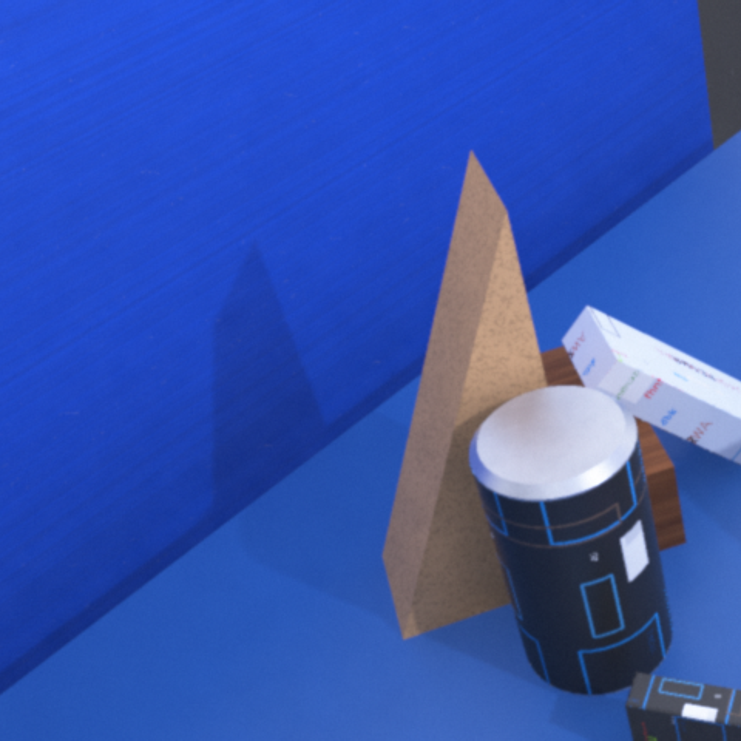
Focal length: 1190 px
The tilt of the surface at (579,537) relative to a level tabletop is 90°.
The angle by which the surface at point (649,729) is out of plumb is 0°.
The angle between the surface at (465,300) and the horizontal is 65°.
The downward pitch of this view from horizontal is 34°.
